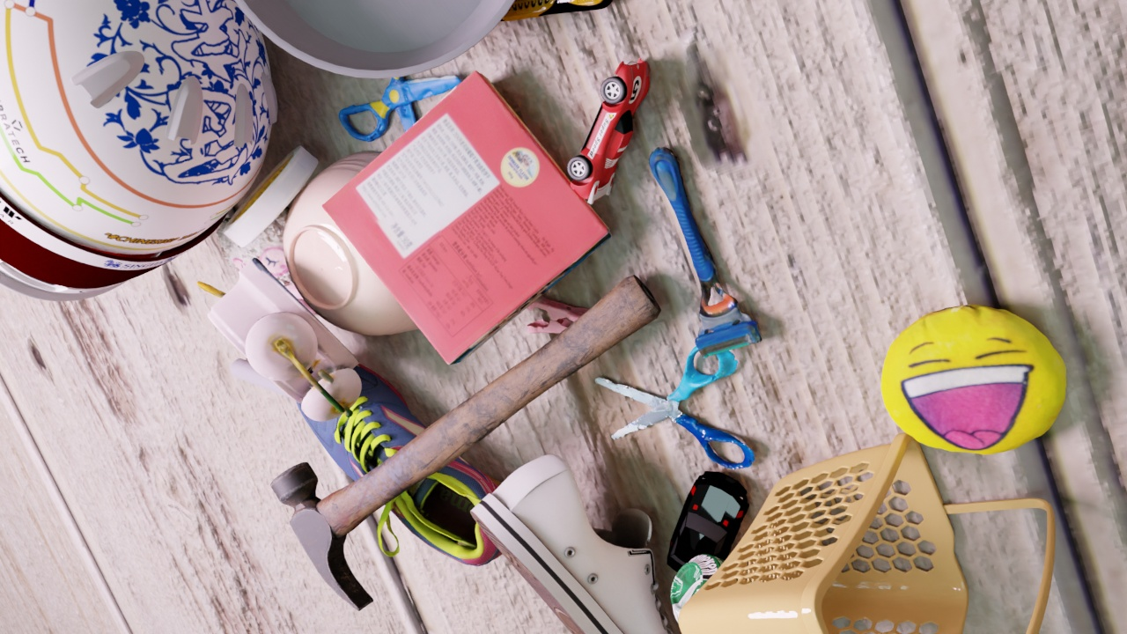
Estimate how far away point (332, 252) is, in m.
0.600
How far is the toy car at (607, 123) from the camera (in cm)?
51.8
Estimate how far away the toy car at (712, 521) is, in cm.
58.3
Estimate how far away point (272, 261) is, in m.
0.701
